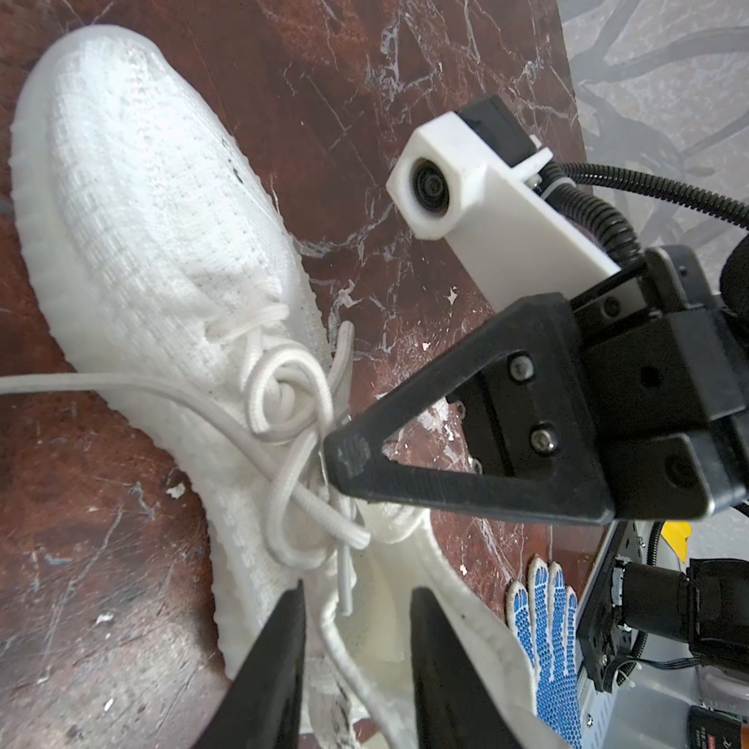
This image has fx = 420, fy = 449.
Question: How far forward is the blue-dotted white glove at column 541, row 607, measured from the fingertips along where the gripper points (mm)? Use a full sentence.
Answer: Counting only the direction the gripper points, the blue-dotted white glove at column 541, row 607 is ahead of the jaw tips by 164mm.

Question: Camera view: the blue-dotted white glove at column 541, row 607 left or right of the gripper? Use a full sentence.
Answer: From the hand's current position, the blue-dotted white glove at column 541, row 607 is to the right.

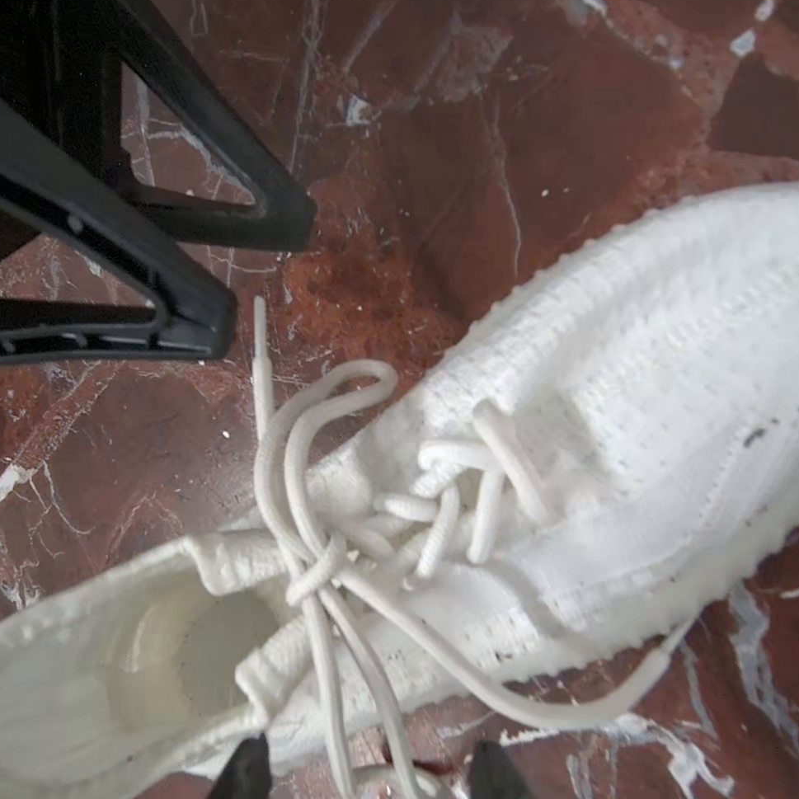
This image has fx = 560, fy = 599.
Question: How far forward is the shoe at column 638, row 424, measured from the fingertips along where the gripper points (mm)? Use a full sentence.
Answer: Counting only the direction the gripper points, the shoe at column 638, row 424 is ahead of the jaw tips by 64mm.

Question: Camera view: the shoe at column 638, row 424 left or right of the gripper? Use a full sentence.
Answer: From the hand's current position, the shoe at column 638, row 424 is to the right.

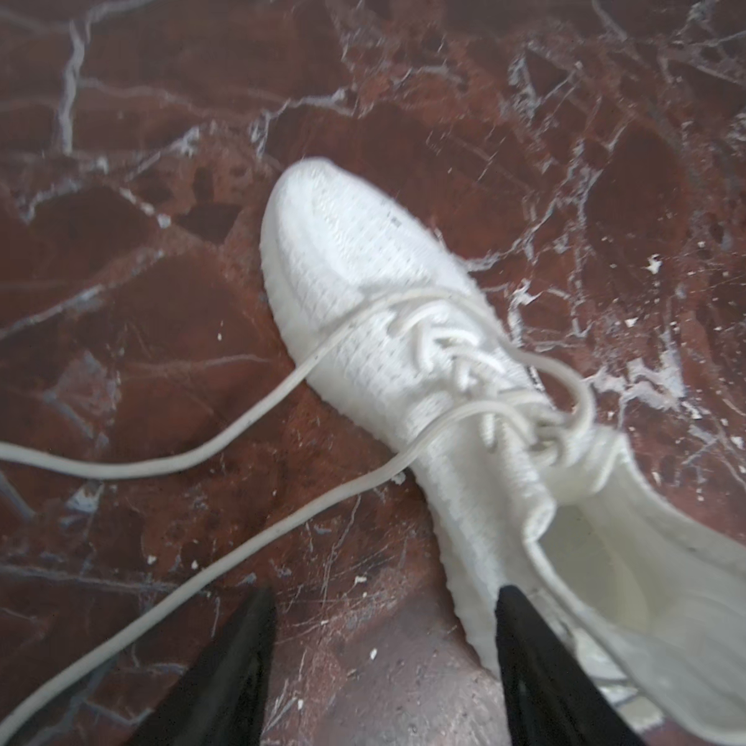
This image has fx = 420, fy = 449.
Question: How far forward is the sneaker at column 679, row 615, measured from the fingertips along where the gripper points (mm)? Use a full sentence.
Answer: Counting only the direction the gripper points, the sneaker at column 679, row 615 is ahead of the jaw tips by 14mm.

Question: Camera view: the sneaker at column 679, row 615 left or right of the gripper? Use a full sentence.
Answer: From the hand's current position, the sneaker at column 679, row 615 is to the right.

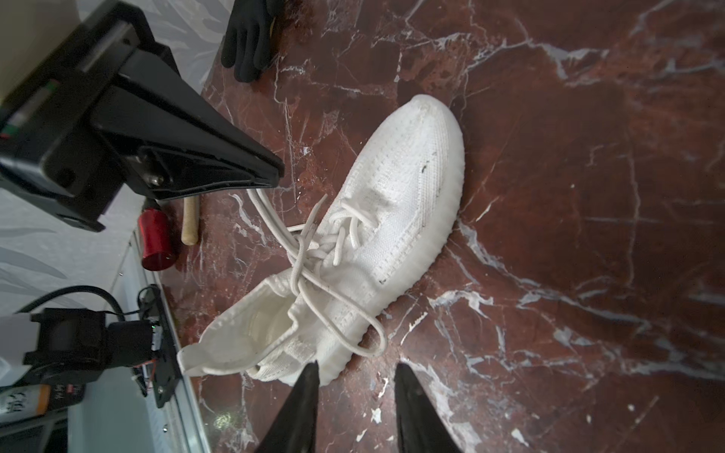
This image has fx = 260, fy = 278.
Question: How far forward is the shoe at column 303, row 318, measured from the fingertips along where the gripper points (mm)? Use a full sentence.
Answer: Counting only the direction the gripper points, the shoe at column 303, row 318 is ahead of the jaw tips by 63mm.

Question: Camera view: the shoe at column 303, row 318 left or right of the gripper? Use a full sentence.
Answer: From the hand's current position, the shoe at column 303, row 318 is to the left.

